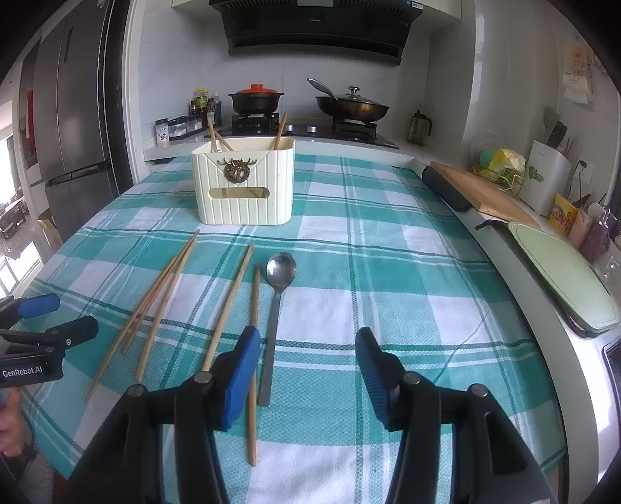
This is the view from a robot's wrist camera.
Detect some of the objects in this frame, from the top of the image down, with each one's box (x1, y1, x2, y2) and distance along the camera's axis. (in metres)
black pot: [307, 78, 389, 123]; 0.751 m
black pot: [229, 84, 284, 115]; 0.801 m
glass kettle: [408, 110, 432, 146]; 0.973 m
black gas stove: [219, 113, 399, 149]; 0.874 m
white plastic basket: [192, 136, 295, 225]; 0.334 m
wooden cutting board: [430, 162, 540, 229]; 0.403 m
wooden chopstick: [121, 230, 199, 354]; 0.226 m
wooden chopstick: [135, 238, 195, 383]; 0.237 m
wooden chopstick: [202, 243, 254, 371]; 0.236 m
metal spoon: [257, 252, 297, 407]; 0.278 m
wooden chopstick: [247, 264, 261, 467]; 0.172 m

